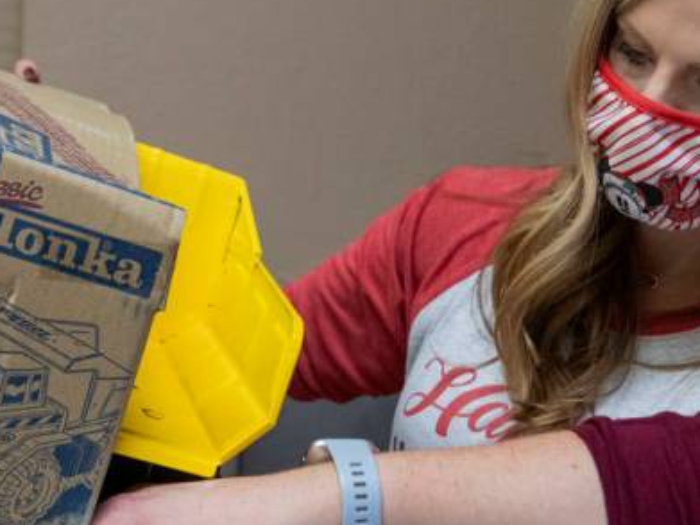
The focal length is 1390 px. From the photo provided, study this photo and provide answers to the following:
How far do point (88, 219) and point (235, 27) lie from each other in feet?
6.30

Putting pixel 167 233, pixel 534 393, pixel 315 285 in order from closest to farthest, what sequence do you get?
pixel 167 233 → pixel 534 393 → pixel 315 285

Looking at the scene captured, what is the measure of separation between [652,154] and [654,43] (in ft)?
0.33

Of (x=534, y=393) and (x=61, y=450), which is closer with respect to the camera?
(x=61, y=450)

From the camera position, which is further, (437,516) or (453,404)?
(453,404)

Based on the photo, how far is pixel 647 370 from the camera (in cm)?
125

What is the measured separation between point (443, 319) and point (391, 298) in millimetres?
107

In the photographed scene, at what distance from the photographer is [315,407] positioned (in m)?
1.69

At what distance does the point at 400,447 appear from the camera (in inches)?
51.3

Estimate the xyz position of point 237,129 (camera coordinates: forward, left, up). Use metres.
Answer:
(2.62, 0.21, 0.24)

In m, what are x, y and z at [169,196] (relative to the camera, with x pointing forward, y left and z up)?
(0.93, 0.12, 0.04)

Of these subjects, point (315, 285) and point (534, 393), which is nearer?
point (534, 393)

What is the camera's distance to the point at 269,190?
8.60 ft

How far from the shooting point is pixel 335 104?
8.73 ft

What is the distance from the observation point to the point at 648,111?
1.23m

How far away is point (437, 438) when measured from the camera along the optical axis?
126cm

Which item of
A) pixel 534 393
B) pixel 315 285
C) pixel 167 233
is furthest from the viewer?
pixel 315 285

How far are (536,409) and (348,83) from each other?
154cm

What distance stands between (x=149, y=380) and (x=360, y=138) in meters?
1.86

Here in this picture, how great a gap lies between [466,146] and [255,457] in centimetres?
116

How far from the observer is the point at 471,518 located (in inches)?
30.4

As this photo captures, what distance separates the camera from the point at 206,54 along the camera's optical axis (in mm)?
2614

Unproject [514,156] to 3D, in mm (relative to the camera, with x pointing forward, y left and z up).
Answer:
(2725, -320, 204)
